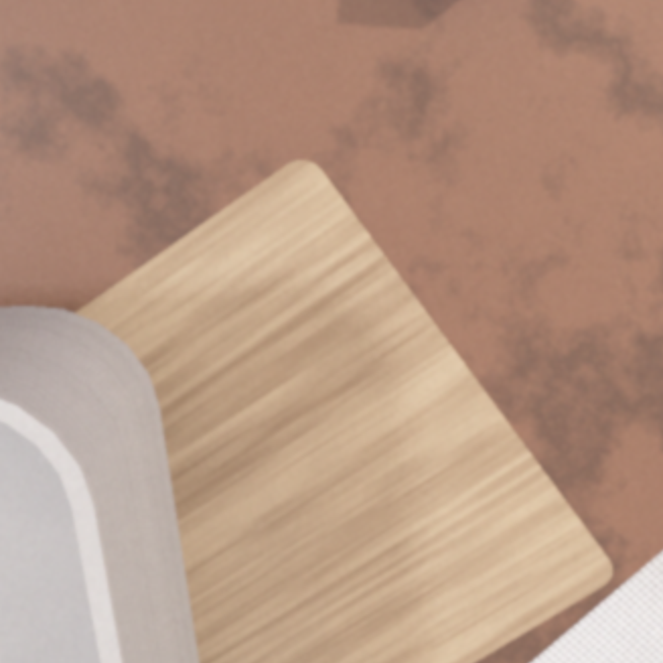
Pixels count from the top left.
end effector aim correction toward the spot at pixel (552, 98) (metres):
0.04 right, 0.02 up
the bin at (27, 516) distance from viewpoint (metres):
0.46
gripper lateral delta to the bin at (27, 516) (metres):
0.19 left
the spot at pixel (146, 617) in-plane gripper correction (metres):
0.13 left, 0.18 down
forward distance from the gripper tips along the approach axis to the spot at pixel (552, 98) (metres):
0.32
